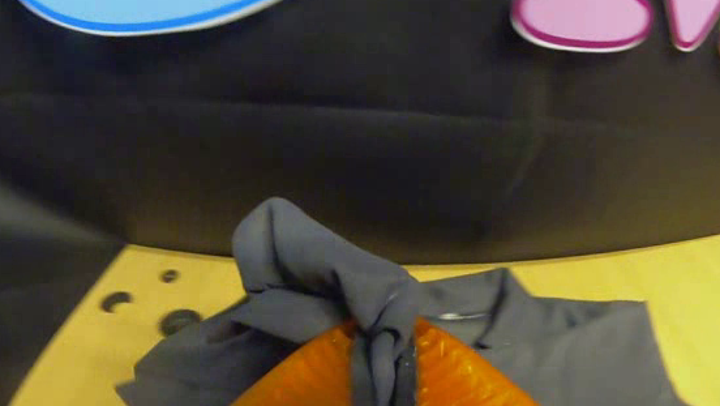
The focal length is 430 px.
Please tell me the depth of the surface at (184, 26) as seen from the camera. 24.7 cm
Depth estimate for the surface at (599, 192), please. 38.0 cm
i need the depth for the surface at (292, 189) 38.4 cm
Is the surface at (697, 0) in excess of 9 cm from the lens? yes
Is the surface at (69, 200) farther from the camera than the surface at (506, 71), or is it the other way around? the surface at (69, 200)
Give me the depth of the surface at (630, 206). 40.4 cm
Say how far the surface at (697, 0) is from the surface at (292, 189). 40.4 cm
